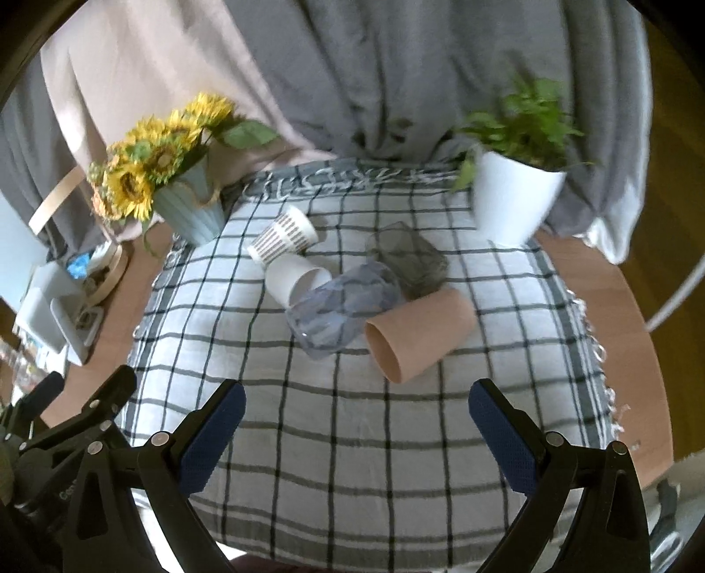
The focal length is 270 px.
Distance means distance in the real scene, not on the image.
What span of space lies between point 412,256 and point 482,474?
26.5 cm

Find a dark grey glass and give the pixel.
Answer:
(407, 258)

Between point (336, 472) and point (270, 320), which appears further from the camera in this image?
point (270, 320)

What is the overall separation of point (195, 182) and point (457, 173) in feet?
1.588

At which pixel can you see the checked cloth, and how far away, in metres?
(334, 423), 0.270 metres

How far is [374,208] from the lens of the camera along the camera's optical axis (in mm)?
466

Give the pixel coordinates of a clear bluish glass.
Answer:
(344, 308)

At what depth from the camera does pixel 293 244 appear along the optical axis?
38.0 centimetres

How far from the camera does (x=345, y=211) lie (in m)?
0.469

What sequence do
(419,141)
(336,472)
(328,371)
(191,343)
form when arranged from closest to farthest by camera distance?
(336,472)
(328,371)
(191,343)
(419,141)

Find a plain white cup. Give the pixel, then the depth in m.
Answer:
(292, 280), 0.302 m

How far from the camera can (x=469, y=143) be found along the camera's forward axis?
44.4 cm

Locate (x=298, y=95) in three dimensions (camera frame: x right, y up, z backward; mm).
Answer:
(-112, 402, -407)

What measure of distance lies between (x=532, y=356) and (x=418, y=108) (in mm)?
400

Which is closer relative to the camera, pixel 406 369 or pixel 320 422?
pixel 406 369

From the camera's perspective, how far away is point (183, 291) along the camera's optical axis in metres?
0.404

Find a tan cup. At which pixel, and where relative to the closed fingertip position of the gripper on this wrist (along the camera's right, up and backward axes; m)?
[419, 332], offset (0.058, 0.008, -0.122)

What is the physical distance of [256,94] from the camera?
381mm

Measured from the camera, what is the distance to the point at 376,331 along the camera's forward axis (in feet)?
0.961

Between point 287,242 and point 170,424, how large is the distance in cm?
30.7

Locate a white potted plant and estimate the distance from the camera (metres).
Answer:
[515, 203], 0.314 metres

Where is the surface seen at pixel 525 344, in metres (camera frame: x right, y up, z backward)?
(0.214, -0.053, -0.292)

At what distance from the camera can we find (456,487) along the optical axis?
0.704 feet
